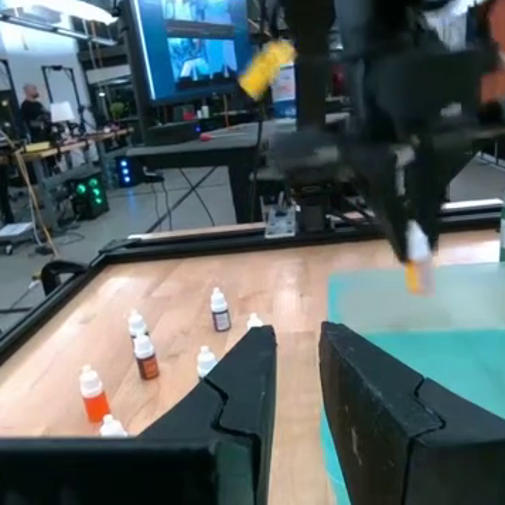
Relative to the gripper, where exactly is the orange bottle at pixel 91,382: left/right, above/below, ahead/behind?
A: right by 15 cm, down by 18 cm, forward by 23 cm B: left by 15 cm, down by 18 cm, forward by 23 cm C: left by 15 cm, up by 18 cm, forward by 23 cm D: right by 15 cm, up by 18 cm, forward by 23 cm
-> B
